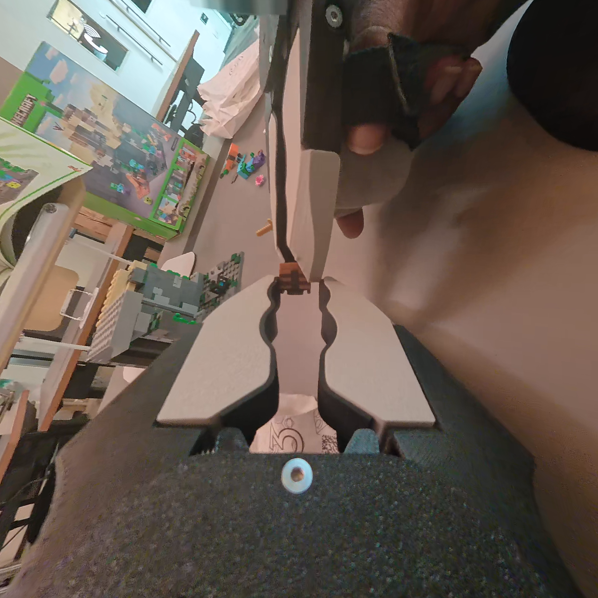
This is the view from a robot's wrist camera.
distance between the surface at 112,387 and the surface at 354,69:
61.2 centimetres
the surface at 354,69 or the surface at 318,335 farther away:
the surface at 318,335
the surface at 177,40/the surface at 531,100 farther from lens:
the surface at 177,40
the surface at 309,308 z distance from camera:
20.1 centimetres
